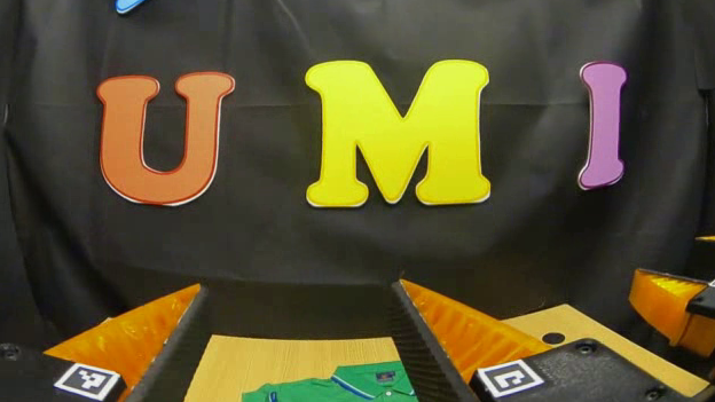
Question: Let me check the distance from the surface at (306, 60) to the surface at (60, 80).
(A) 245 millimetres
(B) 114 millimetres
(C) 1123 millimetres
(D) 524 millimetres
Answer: D

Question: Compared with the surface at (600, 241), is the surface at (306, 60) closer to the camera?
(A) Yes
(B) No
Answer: A

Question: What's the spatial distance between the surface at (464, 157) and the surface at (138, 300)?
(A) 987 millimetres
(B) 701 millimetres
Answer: B

